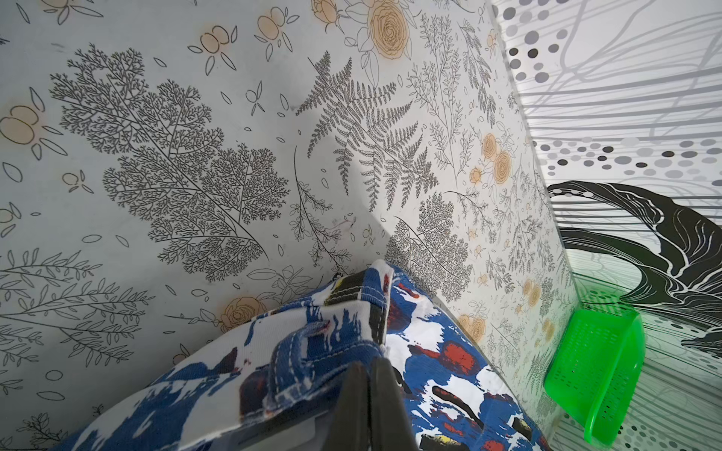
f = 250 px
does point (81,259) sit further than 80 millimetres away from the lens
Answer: Yes
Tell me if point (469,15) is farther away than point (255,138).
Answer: Yes
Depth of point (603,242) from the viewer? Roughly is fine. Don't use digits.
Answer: Four hundred sixty millimetres
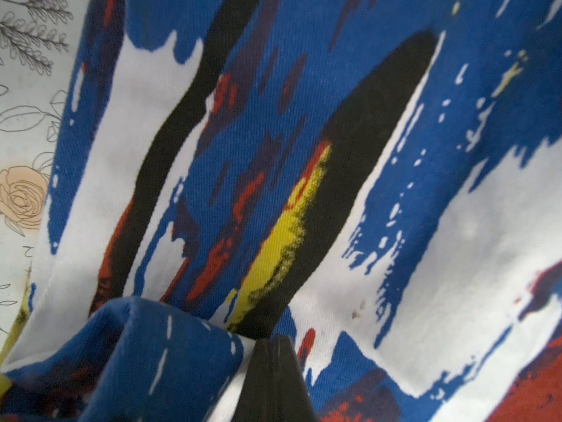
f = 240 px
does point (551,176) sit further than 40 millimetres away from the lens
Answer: Yes
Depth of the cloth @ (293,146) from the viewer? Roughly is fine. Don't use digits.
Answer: Eighty-seven millimetres
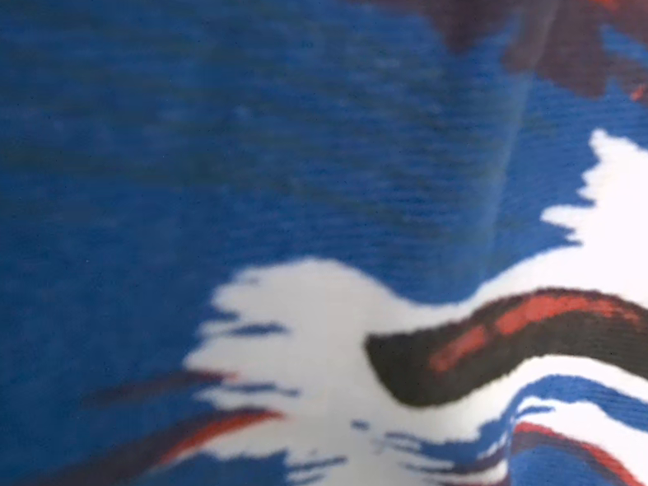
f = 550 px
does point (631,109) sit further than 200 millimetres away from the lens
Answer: No
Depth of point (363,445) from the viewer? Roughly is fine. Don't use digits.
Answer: Seventy-three millimetres
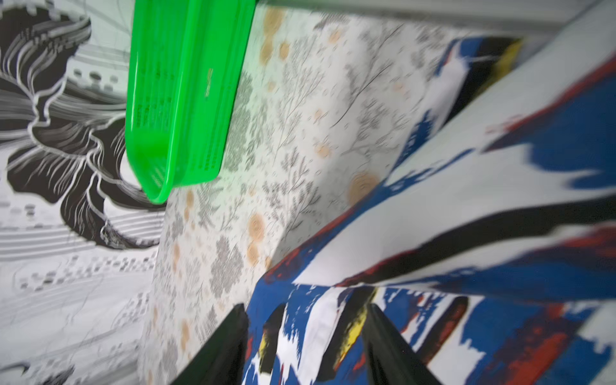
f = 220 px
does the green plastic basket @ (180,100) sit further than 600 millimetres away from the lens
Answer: No
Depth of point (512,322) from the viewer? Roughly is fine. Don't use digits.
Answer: One hundred forty-eight millimetres
